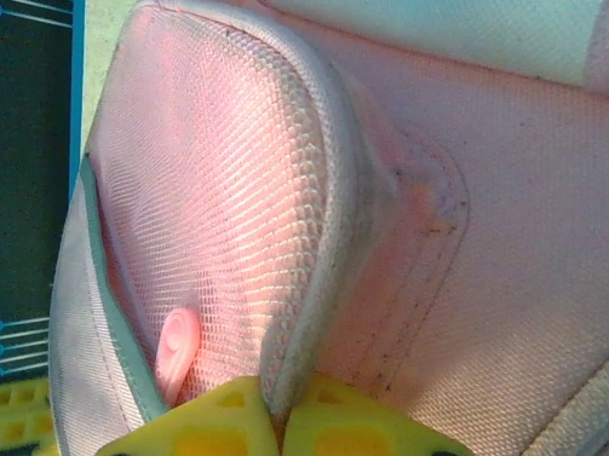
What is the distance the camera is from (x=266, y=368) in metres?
0.083

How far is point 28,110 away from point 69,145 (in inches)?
2.85

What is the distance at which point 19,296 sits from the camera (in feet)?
2.182

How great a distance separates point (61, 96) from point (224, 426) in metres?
0.706

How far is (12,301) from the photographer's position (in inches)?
25.98

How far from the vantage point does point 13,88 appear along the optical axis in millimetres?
608

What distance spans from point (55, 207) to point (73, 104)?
15.4cm

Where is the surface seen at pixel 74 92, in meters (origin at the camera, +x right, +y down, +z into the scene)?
(-0.326, -0.192, 0.648)

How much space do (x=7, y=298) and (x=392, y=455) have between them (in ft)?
2.423

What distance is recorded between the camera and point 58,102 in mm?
651

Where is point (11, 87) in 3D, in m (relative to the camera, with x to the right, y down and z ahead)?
(-0.393, -0.189, 0.606)

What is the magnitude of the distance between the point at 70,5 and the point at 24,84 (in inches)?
5.06

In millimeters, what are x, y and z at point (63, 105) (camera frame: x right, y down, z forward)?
(-347, -176, 658)

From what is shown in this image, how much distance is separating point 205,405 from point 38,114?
2.263ft

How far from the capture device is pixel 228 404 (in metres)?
0.076

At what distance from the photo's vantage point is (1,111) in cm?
60.4

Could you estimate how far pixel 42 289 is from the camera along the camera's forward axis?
688 mm

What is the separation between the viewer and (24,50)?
0.608 meters
